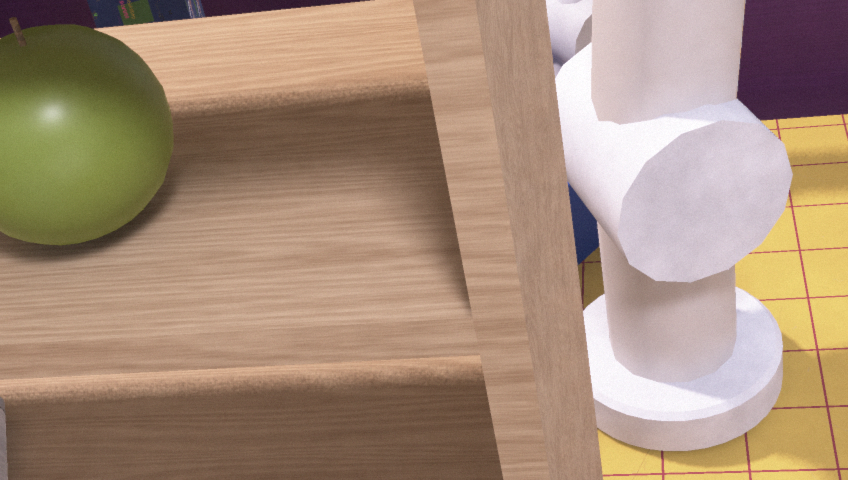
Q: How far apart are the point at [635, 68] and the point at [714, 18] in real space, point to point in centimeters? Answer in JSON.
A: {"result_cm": 4.8}
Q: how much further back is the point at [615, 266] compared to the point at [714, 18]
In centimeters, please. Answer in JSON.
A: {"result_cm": 11.4}
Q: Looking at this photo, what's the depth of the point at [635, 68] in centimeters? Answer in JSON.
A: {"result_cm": 69.4}
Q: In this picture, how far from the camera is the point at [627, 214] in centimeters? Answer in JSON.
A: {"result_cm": 70.7}
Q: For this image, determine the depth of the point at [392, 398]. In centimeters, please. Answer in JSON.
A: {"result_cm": 63.8}
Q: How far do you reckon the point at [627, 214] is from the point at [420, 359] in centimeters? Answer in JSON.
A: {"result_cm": 14.2}
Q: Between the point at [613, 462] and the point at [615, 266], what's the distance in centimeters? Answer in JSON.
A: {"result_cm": 12.9}
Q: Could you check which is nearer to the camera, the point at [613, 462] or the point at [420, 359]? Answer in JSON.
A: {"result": "point at [420, 359]"}
